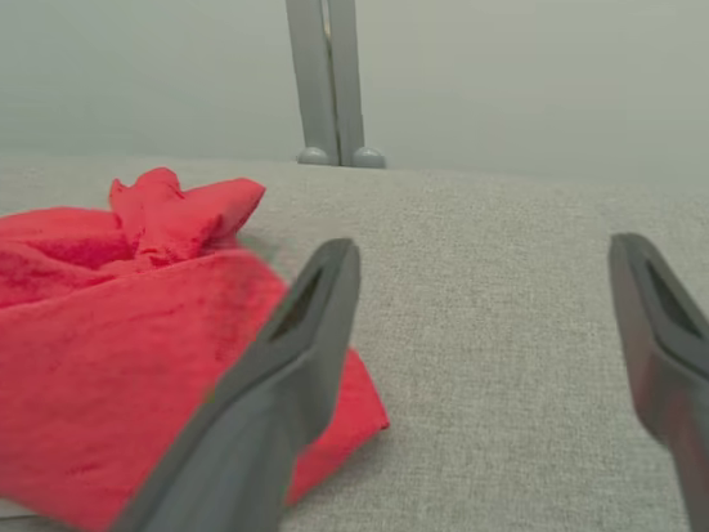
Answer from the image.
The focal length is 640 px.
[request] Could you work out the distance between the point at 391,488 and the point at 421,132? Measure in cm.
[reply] 56.9 cm
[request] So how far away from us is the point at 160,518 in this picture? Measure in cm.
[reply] 6.7 cm
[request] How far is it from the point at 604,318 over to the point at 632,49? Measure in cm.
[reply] 45.9 cm
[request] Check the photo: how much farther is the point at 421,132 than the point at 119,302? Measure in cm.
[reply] 51.5 cm
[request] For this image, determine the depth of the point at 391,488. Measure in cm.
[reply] 23.6 cm
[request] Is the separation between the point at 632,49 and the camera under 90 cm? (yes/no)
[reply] yes
